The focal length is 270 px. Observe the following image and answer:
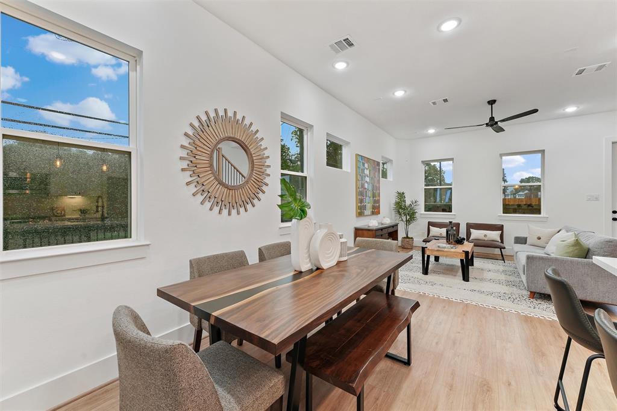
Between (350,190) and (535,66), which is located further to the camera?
(350,190)

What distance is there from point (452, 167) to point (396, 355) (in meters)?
5.77

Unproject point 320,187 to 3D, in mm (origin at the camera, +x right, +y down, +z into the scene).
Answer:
(186, -268, 4016)

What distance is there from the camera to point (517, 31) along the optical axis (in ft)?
8.64

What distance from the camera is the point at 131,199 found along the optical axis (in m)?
2.00

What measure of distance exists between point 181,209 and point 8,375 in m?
1.32

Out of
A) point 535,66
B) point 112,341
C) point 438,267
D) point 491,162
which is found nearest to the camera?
point 112,341

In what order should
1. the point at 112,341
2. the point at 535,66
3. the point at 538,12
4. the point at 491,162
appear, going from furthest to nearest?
the point at 491,162 → the point at 535,66 → the point at 538,12 → the point at 112,341

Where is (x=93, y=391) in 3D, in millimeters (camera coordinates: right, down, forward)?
(-1401, 1209, 1731)

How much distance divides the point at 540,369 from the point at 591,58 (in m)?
3.56

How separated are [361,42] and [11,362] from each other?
3.67m

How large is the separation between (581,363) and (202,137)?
347 centimetres

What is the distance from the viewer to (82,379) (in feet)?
5.57

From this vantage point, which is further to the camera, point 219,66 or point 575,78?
point 575,78

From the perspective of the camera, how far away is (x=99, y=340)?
178cm

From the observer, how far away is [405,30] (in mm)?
2629

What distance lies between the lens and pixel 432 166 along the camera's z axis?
696 cm

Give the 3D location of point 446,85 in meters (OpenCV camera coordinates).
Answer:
(2.01, -1.74, 3.88)

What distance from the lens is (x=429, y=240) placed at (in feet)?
18.6

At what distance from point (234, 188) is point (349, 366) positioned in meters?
1.91

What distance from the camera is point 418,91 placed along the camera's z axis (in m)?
4.09

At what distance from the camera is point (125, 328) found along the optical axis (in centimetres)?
83

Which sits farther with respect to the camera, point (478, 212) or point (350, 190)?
point (478, 212)
